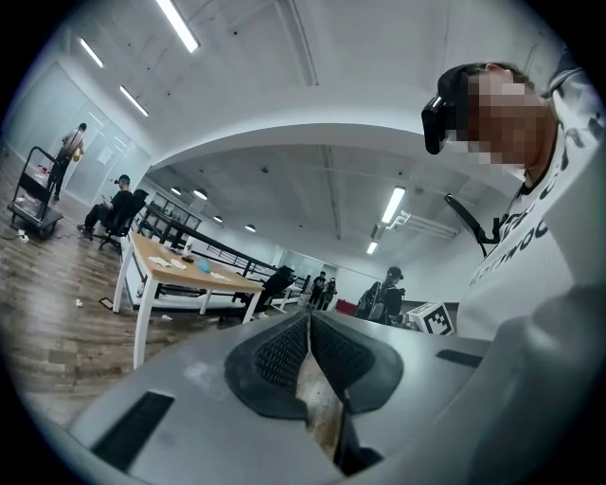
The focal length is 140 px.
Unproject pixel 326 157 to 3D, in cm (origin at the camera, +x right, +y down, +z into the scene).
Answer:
(42.4, -178.1, 274.0)

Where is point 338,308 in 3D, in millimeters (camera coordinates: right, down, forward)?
(1269, 2582, 5233)

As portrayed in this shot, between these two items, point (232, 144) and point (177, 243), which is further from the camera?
point (232, 144)

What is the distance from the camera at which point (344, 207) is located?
4.23 m

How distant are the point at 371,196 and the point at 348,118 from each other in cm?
274.7

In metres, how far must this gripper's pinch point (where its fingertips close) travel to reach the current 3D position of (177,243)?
1.87

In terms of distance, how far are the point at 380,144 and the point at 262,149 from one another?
3.02m

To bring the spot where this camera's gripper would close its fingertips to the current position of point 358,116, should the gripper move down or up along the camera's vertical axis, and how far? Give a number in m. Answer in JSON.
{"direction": "up", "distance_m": 1.065}

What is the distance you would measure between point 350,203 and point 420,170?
203.3cm

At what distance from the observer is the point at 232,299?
238.1 cm

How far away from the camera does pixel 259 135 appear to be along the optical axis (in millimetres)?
1277

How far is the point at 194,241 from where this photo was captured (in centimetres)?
122.0

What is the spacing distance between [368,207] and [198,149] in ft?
13.34

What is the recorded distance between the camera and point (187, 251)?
3.792 feet

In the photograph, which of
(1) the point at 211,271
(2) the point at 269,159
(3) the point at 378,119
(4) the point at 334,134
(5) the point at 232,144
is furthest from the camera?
(2) the point at 269,159

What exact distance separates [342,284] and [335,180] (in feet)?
13.01

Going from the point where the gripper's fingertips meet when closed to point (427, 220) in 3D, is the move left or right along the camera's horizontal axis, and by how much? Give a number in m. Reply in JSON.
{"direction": "right", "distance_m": 2.386}

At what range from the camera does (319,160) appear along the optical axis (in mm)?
2885

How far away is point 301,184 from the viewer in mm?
3810

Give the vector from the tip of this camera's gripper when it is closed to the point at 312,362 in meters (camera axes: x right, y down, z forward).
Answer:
(0.087, 1.594, 1.516)

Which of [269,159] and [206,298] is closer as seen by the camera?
[206,298]

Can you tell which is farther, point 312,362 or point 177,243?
point 312,362

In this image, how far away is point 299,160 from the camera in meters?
3.06

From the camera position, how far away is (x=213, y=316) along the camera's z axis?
1.69 m

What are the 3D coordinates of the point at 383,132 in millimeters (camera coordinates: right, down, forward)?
(585, -829, 840)

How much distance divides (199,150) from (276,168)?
6.727 ft

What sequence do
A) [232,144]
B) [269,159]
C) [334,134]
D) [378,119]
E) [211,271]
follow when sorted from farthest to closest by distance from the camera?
[269,159]
[232,144]
[211,271]
[334,134]
[378,119]
